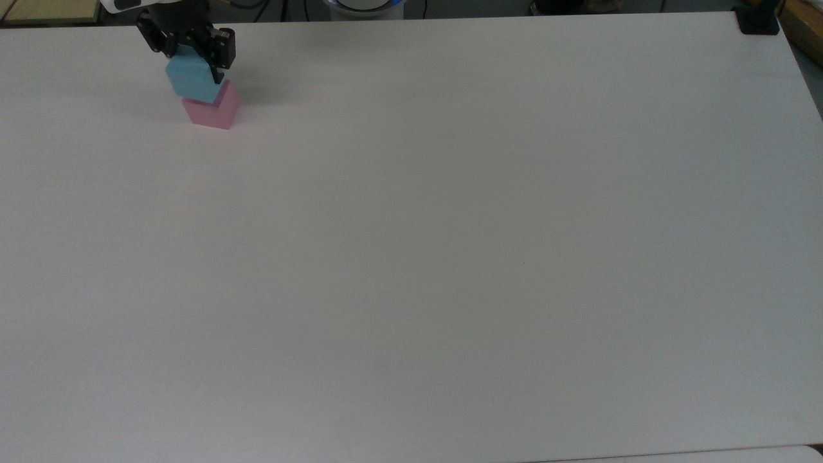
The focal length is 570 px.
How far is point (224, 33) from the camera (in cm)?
81.4
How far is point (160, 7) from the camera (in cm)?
73.9
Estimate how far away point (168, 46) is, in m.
0.835
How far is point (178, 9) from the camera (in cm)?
74.2
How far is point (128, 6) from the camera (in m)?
0.707
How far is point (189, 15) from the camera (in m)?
0.759
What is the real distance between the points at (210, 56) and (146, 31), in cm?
9.2
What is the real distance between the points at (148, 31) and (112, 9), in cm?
12.9
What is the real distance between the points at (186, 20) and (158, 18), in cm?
3.5
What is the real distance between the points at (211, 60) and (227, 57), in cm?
3.4
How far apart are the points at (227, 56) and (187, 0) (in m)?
0.100
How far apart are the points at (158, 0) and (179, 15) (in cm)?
4.1
